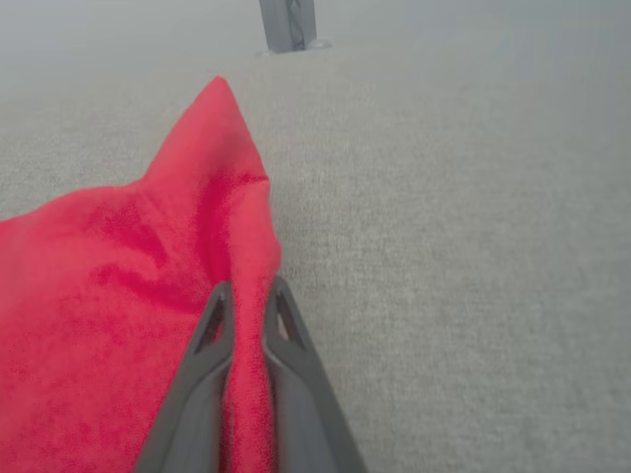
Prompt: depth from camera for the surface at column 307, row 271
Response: 15.6 cm

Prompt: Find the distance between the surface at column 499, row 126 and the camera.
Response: 20.8 cm

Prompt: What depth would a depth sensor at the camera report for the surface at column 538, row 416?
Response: 11.9 cm

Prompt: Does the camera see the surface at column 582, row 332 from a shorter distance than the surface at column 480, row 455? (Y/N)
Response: N

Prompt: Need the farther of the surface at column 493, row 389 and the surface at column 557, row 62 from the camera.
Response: The surface at column 557, row 62

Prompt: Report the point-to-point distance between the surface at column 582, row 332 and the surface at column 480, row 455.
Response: 5.1 cm

